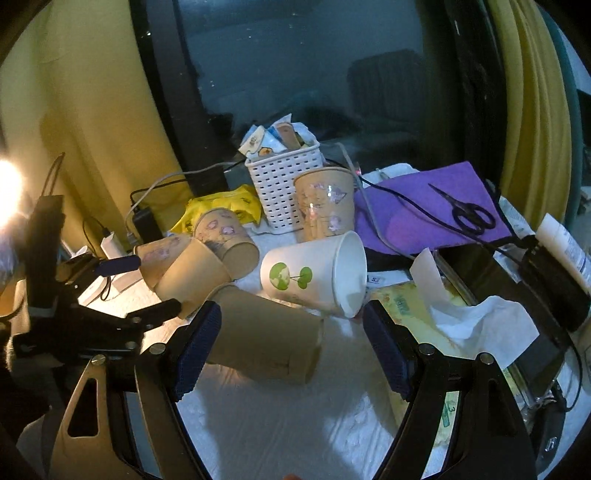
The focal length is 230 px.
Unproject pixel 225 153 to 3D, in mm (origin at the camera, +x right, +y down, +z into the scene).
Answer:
(-133, -175, 414)

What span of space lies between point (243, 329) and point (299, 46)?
0.549m

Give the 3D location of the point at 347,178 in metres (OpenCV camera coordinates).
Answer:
(0.059, -0.069, 0.236)

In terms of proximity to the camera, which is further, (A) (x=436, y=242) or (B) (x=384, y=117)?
(B) (x=384, y=117)

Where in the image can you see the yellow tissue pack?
(448, 410)

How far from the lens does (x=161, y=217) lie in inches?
14.15

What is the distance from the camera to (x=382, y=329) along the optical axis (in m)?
0.087

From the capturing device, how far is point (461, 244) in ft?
0.621

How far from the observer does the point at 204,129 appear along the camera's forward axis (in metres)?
0.358

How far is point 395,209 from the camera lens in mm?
257

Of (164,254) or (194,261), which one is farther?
(164,254)

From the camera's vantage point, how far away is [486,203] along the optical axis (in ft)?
0.689

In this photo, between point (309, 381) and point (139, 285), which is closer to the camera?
point (309, 381)

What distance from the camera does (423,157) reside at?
71.9 cm

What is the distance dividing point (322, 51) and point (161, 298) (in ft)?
1.910

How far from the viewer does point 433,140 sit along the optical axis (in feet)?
2.281

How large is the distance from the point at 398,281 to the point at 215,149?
0.381m

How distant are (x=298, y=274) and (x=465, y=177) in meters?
0.280
